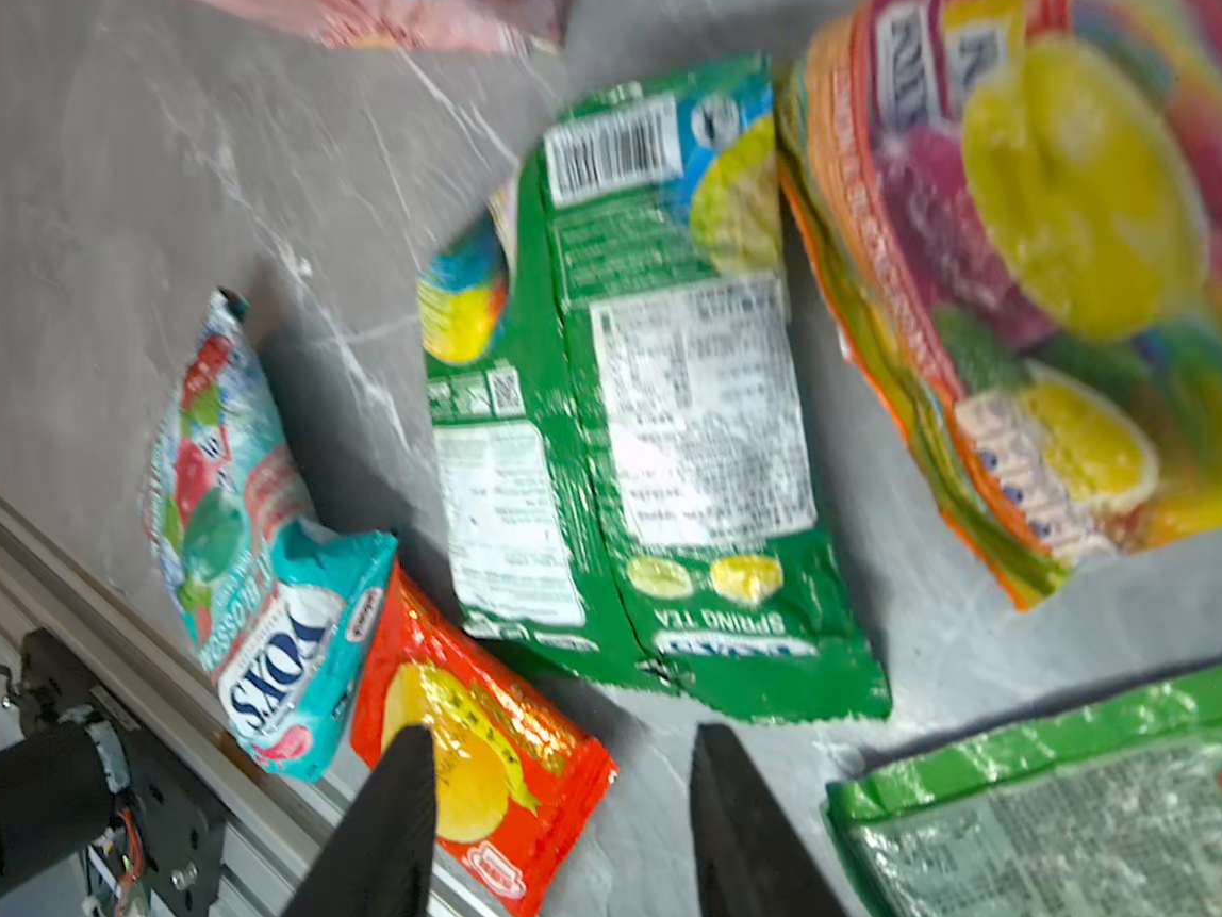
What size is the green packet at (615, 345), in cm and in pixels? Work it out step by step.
Real size ~ 15.2 cm
Edge pixels: (571, 111), (682, 692)
Size in the image = sqrt((682 - 571)**2 + (692 - 111)**2) = 592 px
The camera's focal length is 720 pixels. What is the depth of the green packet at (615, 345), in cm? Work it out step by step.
Depth = focal length * real size / size in the image = 720 * 15.2 / 592 = 18.5 cm
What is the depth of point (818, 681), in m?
0.182
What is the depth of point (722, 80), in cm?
17.1
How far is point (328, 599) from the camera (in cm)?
26.0
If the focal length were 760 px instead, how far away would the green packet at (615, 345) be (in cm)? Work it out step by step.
Depth = focal length * real size / size in the image = 760 * 15.2 / 592 = 19.5 cm
